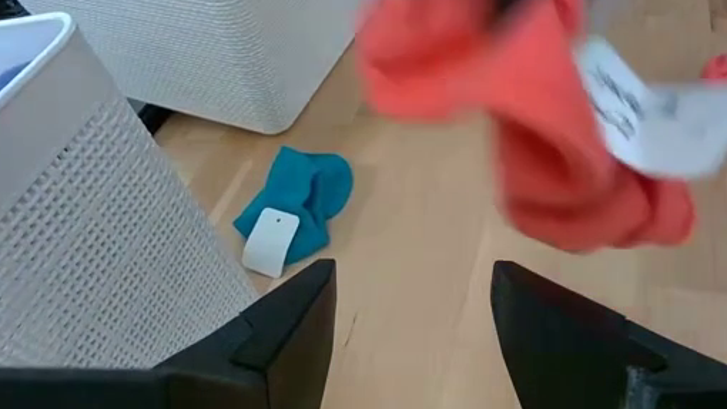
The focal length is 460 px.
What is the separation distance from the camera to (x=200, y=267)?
231 mm

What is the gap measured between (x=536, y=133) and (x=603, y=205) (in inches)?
1.12

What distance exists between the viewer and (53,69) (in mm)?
146

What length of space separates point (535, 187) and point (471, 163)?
0.819ft

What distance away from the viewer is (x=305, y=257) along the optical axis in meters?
0.342

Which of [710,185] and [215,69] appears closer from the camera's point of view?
[710,185]

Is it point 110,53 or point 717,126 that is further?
point 110,53

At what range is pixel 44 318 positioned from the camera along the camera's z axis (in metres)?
0.157

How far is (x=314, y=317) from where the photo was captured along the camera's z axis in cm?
8.3

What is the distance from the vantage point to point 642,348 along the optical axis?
0.064 m

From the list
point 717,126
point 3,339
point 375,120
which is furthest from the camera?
point 375,120

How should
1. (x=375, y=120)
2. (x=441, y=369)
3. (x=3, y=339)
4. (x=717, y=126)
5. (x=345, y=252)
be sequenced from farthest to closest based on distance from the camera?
(x=375, y=120)
(x=345, y=252)
(x=441, y=369)
(x=3, y=339)
(x=717, y=126)

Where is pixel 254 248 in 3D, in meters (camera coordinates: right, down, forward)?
(-0.081, 0.033, 0.343)

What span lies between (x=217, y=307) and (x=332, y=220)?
0.425 feet

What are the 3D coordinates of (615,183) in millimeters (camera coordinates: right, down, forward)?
(60, -5, 110)

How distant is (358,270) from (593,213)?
22.1 centimetres

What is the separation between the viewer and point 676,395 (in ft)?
0.165

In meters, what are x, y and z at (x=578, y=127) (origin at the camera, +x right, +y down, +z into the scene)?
(0.047, -0.017, 0.100)

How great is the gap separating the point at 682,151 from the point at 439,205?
0.236 meters

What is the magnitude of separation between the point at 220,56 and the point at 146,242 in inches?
8.50

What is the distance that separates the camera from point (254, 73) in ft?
1.224

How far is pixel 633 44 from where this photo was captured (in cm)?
39.1
